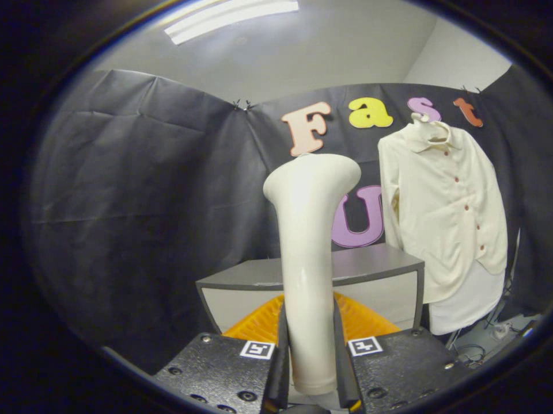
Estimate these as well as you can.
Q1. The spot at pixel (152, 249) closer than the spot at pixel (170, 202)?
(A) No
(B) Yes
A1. (B) Yes

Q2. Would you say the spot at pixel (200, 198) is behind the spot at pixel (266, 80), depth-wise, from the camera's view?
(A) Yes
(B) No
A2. (B) No

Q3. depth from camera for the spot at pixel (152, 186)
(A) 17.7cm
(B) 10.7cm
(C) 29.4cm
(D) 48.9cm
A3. (D) 48.9cm

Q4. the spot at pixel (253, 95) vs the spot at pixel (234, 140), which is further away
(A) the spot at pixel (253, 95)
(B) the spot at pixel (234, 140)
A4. (A) the spot at pixel (253, 95)

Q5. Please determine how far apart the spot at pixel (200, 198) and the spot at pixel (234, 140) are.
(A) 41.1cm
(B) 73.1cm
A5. (A) 41.1cm

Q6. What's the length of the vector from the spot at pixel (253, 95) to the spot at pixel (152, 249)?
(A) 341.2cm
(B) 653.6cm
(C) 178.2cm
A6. (C) 178.2cm

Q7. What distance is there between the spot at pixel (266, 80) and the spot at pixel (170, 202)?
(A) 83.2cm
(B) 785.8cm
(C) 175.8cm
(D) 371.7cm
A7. (C) 175.8cm

